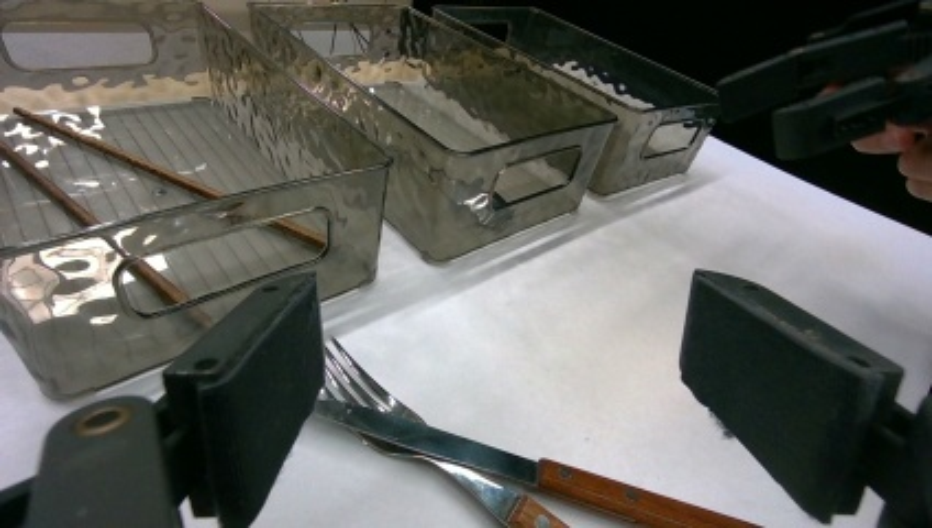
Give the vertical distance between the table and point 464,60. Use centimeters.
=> 6
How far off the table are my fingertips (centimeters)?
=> 11
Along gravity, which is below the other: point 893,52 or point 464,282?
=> point 464,282
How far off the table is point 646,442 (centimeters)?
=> 0
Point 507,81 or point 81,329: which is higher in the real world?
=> point 507,81
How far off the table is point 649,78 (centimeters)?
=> 6
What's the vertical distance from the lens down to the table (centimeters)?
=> 19
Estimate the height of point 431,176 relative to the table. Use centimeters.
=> 6
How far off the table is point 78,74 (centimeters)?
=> 3
